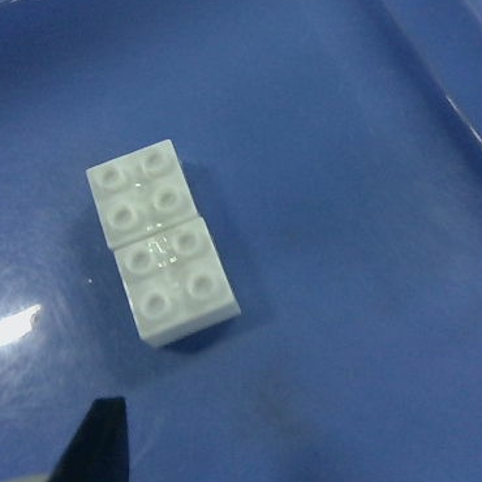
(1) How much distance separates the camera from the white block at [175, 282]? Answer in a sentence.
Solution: It's roughly 0.196m from the lens.
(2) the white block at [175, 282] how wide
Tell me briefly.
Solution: Looks like 0.032m.
